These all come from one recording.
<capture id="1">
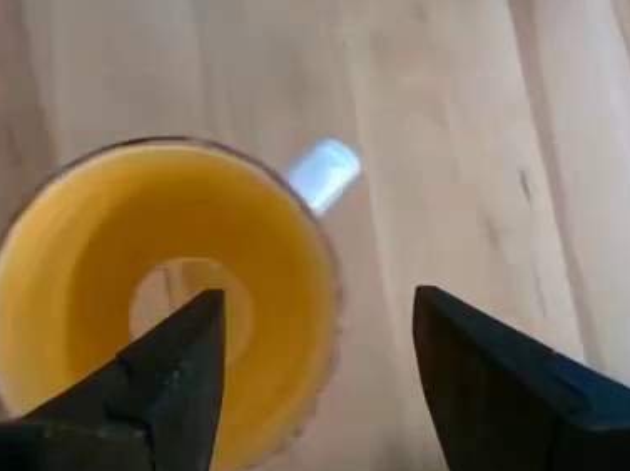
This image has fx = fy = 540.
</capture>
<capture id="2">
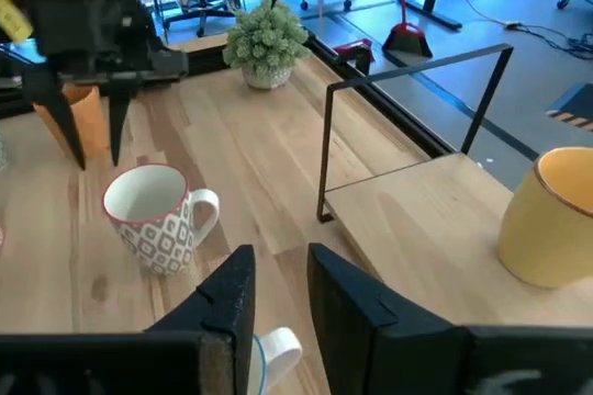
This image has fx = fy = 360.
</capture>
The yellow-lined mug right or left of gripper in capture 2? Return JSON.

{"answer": "right"}

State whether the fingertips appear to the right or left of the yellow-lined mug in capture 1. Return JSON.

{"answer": "right"}

